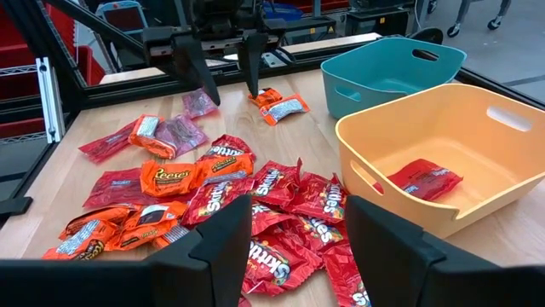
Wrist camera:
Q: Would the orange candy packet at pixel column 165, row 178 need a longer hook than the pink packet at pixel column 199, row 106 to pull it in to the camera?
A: No
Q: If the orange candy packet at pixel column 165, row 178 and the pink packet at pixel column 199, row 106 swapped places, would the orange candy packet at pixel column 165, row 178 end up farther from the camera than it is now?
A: Yes
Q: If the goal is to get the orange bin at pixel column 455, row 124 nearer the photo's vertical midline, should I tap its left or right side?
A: Right
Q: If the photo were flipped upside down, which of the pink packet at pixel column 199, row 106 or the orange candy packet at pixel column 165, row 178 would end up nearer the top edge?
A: The orange candy packet
